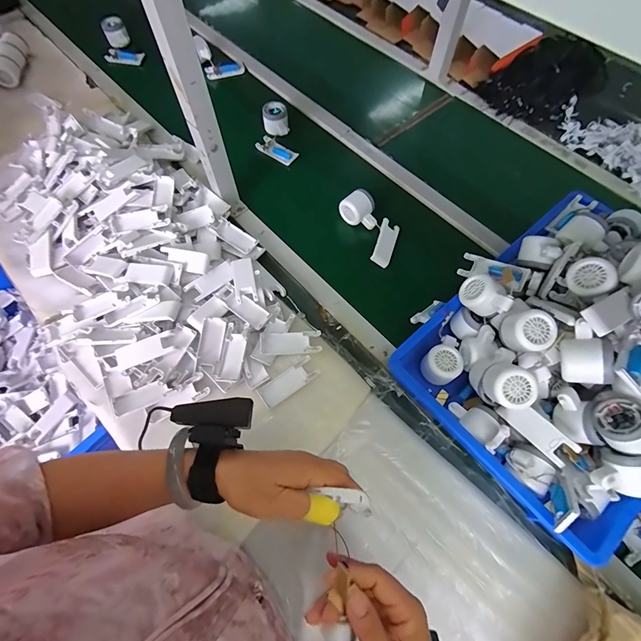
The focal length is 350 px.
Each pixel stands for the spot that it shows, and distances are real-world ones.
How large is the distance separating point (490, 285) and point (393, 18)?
3.239 ft

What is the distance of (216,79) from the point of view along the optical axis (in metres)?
0.976

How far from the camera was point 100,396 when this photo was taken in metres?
0.580

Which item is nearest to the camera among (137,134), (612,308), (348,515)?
(612,308)

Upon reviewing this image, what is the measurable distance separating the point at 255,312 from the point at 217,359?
4.07 inches

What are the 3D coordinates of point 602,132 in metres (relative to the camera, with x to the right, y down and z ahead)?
(0.672, -0.448, 0.839)

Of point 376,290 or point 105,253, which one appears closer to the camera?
point 105,253

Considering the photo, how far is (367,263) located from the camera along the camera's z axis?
80.4 cm

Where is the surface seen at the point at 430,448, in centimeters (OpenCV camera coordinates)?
(17.3, 20.2, 55.5)

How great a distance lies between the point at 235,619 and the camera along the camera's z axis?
0.905 feet

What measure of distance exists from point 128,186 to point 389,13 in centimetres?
94.1

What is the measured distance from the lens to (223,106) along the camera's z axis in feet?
3.302

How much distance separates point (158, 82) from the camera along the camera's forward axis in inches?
40.91

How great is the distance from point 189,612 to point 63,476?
0.179 metres

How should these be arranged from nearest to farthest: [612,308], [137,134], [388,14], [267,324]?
[612,308]
[267,324]
[137,134]
[388,14]

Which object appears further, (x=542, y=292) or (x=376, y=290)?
(x=376, y=290)

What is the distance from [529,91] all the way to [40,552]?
1.260 metres

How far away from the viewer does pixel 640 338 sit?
1.491 feet

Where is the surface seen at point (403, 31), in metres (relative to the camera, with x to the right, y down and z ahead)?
(0.242, -0.844, 1.030)

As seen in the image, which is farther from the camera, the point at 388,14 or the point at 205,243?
the point at 388,14

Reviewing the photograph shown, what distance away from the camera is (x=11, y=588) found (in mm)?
205

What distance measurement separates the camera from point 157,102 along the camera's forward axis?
1.077 meters

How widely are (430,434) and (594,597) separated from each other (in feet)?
0.872
